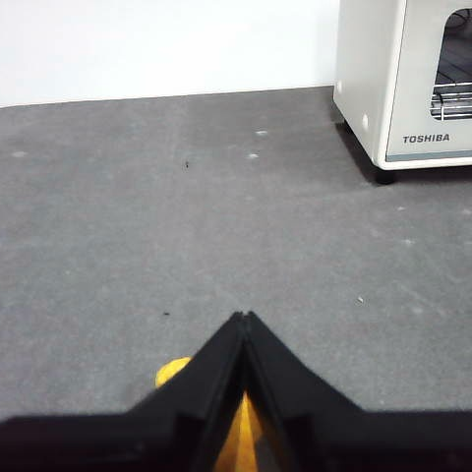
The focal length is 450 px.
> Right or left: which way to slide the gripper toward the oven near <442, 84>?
From what I can see, right.
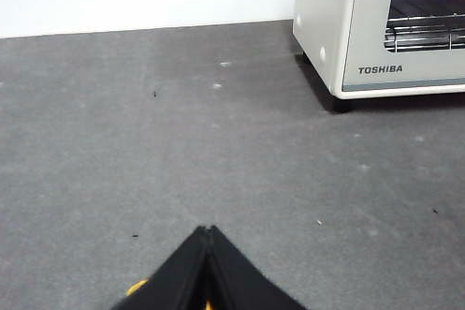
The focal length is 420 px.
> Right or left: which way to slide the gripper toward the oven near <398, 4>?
From what I can see, right.
